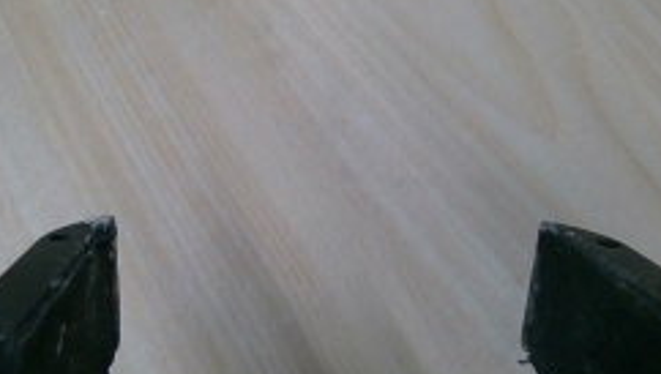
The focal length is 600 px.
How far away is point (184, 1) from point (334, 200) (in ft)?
0.25

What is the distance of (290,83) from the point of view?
6.56 inches

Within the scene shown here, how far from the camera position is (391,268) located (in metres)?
0.15

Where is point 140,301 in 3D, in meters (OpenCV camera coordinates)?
(-0.047, 0.029, 0.143)

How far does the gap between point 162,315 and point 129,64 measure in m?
0.07

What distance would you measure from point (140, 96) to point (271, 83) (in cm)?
3.7

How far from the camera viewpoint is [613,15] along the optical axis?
0.18m

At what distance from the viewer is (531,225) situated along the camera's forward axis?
0.15m

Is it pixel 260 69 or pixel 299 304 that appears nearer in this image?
pixel 299 304

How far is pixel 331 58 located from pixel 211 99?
0.117 ft

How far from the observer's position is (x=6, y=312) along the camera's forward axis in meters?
0.06

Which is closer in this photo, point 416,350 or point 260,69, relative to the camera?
point 416,350

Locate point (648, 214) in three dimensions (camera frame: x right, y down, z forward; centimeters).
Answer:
(7.9, 0.7, 15.7)

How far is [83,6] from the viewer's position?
173mm

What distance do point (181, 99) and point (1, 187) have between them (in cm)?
5.4

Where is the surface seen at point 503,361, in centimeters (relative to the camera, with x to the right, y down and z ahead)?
(4.0, 4.1, 14.2)

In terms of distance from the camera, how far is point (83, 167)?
15.5cm

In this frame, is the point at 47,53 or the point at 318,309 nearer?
the point at 318,309

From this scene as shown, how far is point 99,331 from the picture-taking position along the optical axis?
86mm

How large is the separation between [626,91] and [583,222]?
0.04 metres

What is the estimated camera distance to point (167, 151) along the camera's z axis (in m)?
0.16
